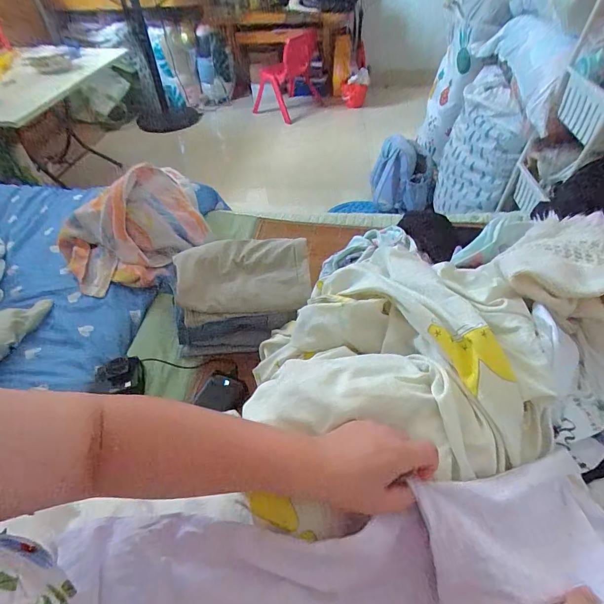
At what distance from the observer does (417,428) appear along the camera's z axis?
373mm

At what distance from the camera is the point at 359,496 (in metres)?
0.323

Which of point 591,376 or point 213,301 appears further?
point 213,301

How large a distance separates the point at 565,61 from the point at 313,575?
4.430ft

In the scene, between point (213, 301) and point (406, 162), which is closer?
point (213, 301)

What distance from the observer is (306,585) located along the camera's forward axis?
32.1 centimetres

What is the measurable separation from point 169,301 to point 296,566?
638 millimetres

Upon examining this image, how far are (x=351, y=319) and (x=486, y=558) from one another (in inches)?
11.60

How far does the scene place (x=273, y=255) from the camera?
0.736m

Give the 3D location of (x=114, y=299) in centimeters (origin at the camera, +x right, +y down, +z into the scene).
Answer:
(-42.4, -0.5, 83.5)

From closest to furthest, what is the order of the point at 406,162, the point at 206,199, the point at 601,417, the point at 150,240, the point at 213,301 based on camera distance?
the point at 601,417
the point at 213,301
the point at 150,240
the point at 206,199
the point at 406,162

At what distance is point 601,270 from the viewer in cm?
50.0

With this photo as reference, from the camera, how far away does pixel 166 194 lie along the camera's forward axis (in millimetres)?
909

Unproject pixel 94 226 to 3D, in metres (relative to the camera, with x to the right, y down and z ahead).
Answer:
(-0.500, -0.181, 0.890)

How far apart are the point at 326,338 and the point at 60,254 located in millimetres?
801

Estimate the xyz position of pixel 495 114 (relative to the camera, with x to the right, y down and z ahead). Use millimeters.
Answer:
(655, -635, 1252)

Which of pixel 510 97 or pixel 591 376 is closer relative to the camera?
pixel 591 376

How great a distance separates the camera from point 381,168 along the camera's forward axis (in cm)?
174.6

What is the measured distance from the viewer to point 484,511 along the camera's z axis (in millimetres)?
331

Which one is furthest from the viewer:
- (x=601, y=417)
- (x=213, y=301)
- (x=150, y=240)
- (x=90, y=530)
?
(x=150, y=240)

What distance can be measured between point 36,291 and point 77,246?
0.144 meters

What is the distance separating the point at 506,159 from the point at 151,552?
4.692ft

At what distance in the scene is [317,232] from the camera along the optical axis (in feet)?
3.420
